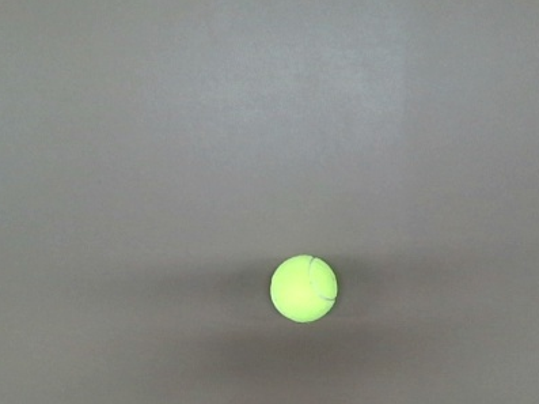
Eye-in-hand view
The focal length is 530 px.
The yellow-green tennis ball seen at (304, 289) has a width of 63 mm.
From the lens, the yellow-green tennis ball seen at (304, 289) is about 493 mm away.
